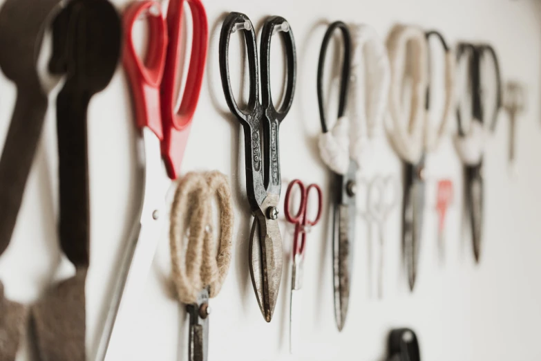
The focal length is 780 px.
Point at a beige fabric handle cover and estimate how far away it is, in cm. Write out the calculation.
Pixel: (200, 235)
Edges: (195, 301), (204, 173)
Size in the image = sqrt((204 - 195)^2 + (301 - 173)^2) = 128 px
Physical size: about 9.6 cm
Distance from the camera = focal length * physical size / size in the image = 780 * 9.6 / 128 = 58.5 cm
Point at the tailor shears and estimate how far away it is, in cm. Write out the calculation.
Pixel: (340, 181)
Edges: (336, 21), (342, 326)
Size in the image = sqrt((342 - 336)^2 + (326 - 21)^2) = 305 px
Physical size: about 26.8 cm
Distance from the camera = focal length * physical size / size in the image = 780 * 26.8 / 305 = 68.5 cm
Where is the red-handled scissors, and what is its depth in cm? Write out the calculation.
Pixel: (299, 250)
Edges: (292, 352), (303, 184)
Size in the image = sqrt((303 - 292)^2 + (352 - 184)^2) = 168 px
Physical size: about 14.0 cm
Distance from the camera = focal length * physical size / size in the image = 780 * 14.0 / 168 = 65.0 cm
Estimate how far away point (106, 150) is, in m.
0.549
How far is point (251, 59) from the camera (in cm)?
60.8
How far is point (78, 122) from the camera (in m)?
0.523
